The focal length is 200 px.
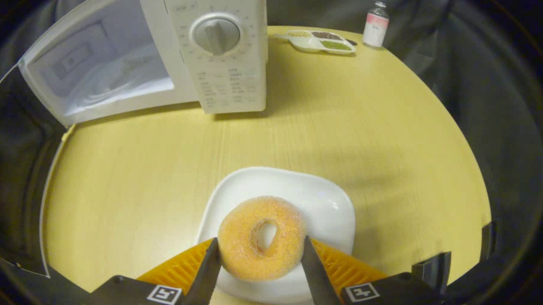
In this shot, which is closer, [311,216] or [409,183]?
[311,216]

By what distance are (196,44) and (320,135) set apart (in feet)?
0.573

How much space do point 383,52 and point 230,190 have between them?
21.61 inches

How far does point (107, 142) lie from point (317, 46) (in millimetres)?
446

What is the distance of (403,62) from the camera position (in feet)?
1.786

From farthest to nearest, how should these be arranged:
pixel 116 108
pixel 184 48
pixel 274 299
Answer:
pixel 116 108, pixel 184 48, pixel 274 299

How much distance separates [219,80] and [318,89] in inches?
6.17

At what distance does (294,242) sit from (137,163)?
0.210 metres

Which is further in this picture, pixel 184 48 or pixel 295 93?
pixel 295 93

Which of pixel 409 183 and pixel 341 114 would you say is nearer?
pixel 409 183

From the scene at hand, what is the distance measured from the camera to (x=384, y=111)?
0.253 metres

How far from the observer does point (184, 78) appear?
0.205 metres

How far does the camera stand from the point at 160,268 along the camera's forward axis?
79mm

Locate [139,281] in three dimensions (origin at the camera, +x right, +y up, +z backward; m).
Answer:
(-0.064, -0.071, -0.056)

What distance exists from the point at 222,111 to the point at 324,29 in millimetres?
510

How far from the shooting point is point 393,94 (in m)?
0.280

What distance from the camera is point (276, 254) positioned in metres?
0.116

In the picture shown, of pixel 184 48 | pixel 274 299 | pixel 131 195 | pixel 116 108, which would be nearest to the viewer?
pixel 274 299

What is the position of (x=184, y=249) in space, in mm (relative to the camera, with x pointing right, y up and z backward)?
(-81, -103, -145)

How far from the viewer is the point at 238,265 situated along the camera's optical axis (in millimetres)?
107

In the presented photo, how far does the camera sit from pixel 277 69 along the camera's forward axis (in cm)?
30.9

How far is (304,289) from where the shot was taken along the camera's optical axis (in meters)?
0.122

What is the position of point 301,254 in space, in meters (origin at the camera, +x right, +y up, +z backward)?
(0.024, -0.086, -0.124)
